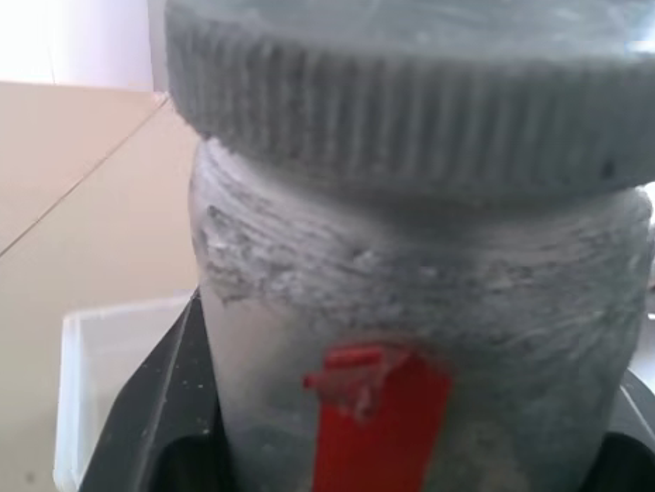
(1) Give me the range from the camera to point <420, 112>. A rough figure will do.
Solution: 49 millimetres.
(2) Does point <227, 54> lie beyond 23 millimetres of the camera? True or false?
Solution: True.
(3) Tell me the distance between the camera and point <159, 395>. A rough figure will do.
Solution: 64 millimetres.
(4) Less than 80 millimetres between the lens and point <643, 120>? True or false?
Solution: True.
